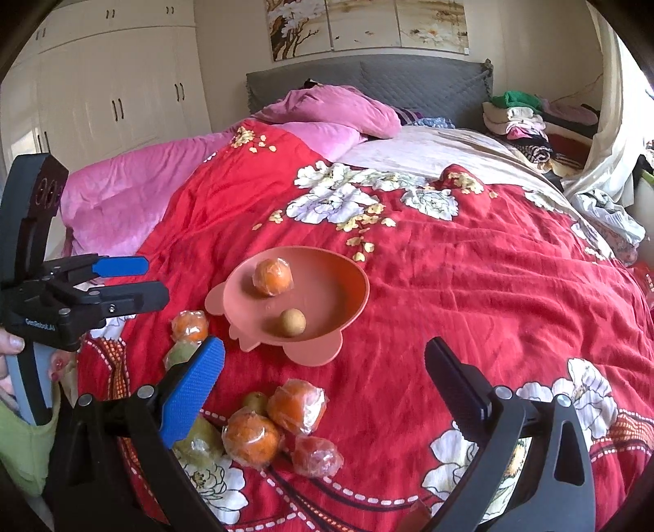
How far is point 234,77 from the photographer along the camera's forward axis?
1.90 metres

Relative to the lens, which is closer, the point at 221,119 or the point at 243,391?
the point at 243,391

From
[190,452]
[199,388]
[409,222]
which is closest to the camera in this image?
[199,388]

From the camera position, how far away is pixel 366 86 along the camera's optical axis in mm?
1582

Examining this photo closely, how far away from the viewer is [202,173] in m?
0.42

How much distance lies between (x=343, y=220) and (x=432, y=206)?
0.16 meters

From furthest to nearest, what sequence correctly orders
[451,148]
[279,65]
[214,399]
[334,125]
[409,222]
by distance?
[279,65] → [451,148] → [334,125] → [409,222] → [214,399]

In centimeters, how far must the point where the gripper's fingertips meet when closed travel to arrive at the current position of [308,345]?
6.9

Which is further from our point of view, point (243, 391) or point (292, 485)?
point (243, 391)

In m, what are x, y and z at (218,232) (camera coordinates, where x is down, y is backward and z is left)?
(-0.064, -0.398, 0.179)

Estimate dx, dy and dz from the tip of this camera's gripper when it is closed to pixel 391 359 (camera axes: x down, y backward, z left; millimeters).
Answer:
(34, -57, -53)

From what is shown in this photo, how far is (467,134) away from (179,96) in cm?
265.3

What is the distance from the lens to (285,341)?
202 millimetres

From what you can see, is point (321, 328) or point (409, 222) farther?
point (409, 222)

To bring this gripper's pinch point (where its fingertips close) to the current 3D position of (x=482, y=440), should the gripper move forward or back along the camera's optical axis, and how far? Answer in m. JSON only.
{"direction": "back", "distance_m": 0.077}

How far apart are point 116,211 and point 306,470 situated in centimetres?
51.9

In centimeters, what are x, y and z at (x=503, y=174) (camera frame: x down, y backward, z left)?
(-28.8, -57.8, -54.7)

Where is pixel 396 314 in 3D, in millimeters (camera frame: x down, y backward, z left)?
(41, -224, -67)

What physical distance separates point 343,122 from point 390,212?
0.67 metres

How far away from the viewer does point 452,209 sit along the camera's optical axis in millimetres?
379

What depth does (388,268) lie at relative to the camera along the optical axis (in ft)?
0.92

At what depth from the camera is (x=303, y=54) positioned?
1.63 meters

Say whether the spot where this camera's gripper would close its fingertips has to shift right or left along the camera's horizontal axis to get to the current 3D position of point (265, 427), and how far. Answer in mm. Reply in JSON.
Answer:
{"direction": "left", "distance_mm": 41}

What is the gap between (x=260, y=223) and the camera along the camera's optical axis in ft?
1.28

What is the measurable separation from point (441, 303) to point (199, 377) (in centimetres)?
21.9

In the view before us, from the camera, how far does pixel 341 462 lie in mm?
125

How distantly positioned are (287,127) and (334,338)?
0.60 metres
